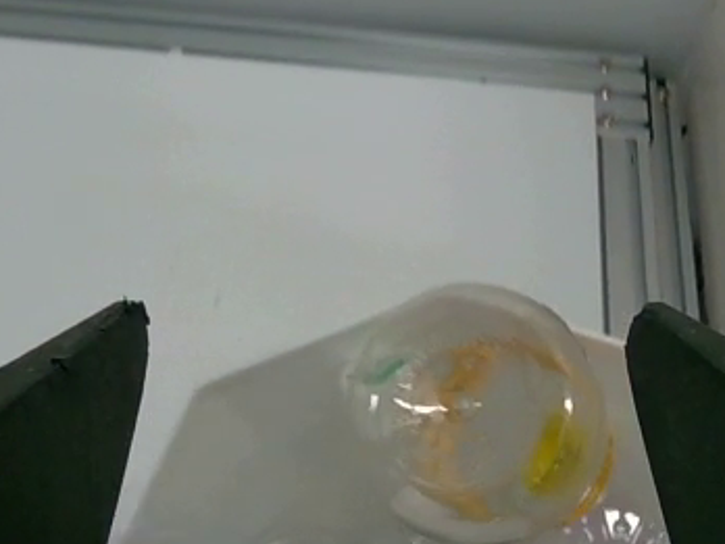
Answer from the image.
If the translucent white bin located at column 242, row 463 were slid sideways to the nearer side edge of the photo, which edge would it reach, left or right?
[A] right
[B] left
[B] left

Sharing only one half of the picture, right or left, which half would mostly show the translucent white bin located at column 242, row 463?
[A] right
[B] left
[B] left

